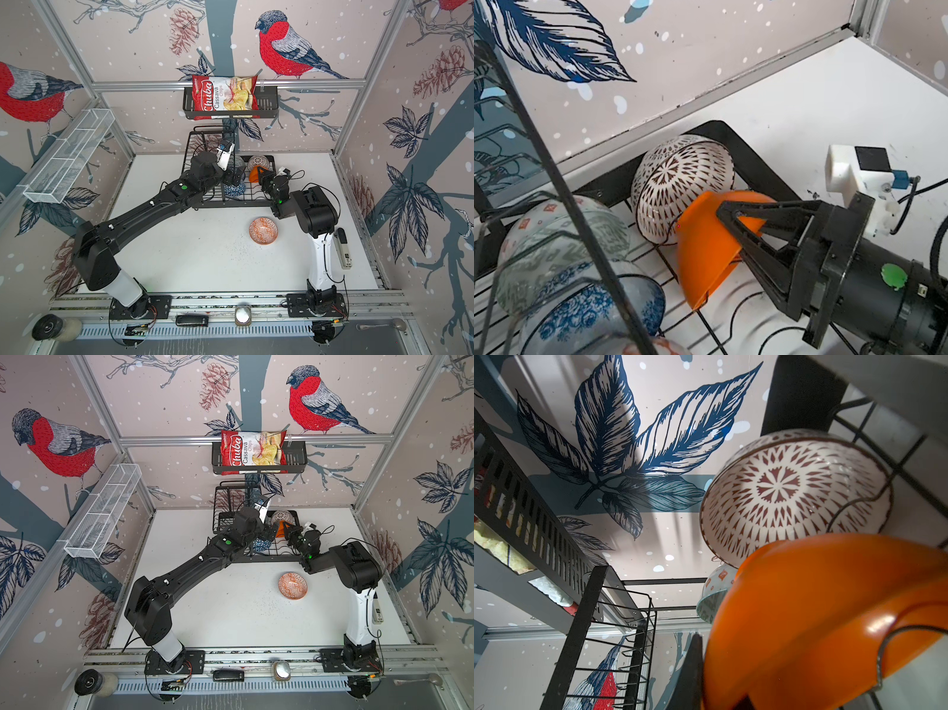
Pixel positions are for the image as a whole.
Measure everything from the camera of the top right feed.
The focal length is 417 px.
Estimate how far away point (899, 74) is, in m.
0.621
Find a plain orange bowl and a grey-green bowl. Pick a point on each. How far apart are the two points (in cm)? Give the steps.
Plain orange bowl: at (701, 262), depth ≈ 33.3 cm
Grey-green bowl: at (560, 262), depth ≈ 32.4 cm
Difference across the image ≈ 11.0 cm
Depth difference = 33.3 − 32.4 = 0.9 cm
Straight-line distance = √(difference across the image² + depth difference²) = √(11.0² + 0.9²) = 11.0 cm
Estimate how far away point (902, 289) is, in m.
0.251
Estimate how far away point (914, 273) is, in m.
0.257
